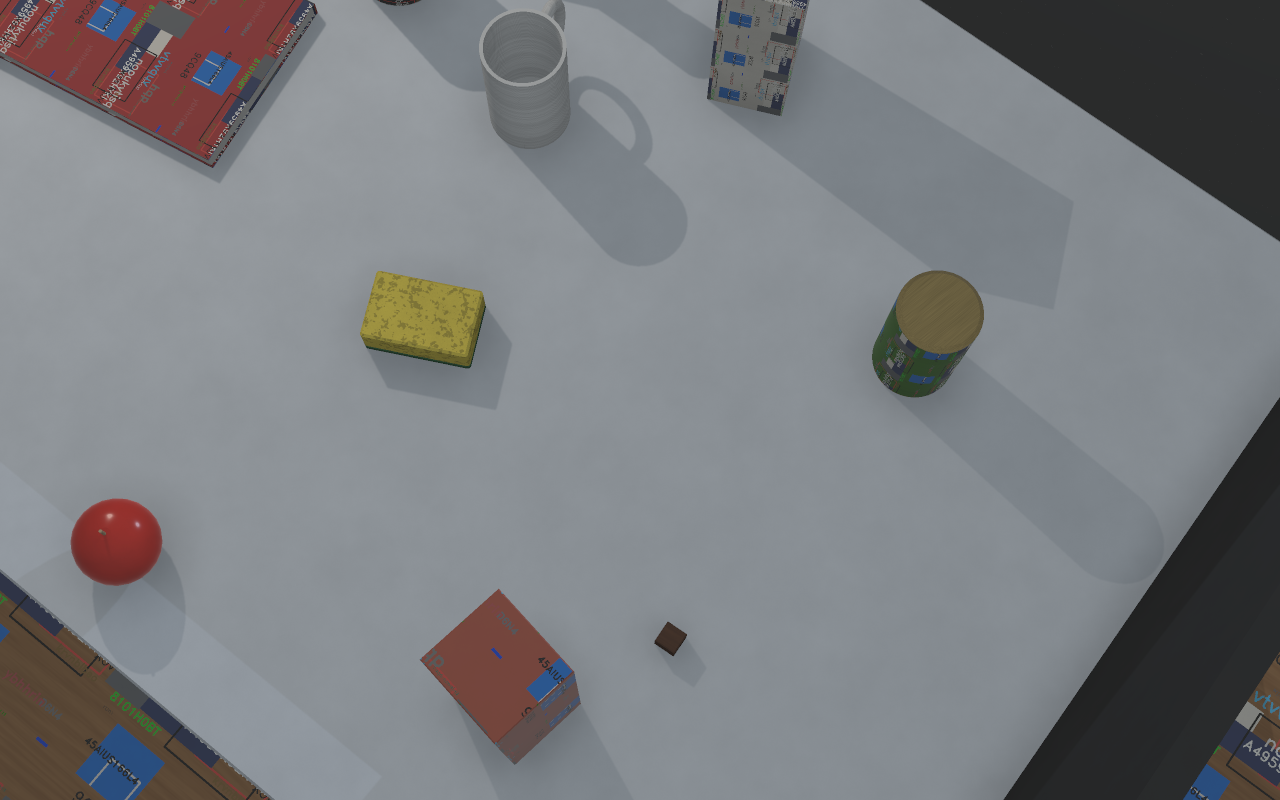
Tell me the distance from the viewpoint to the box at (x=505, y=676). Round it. 1.0 metres.
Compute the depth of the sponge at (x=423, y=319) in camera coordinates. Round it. 1.3 metres.
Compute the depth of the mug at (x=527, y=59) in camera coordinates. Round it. 1.3 metres.
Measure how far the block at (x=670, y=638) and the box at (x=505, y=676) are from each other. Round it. 0.2 metres.
